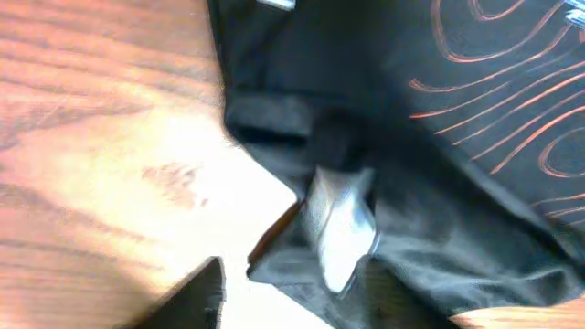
What's the depth to pixel <154, 68>?
Looks like 12.0 centimetres.
what's the real distance pixel <488, 257> to pixel <154, 68>
Roughly 19.2 centimetres in a straight line.
Quick one: depth of pixel <257, 312>?
About 17.2 centimetres.
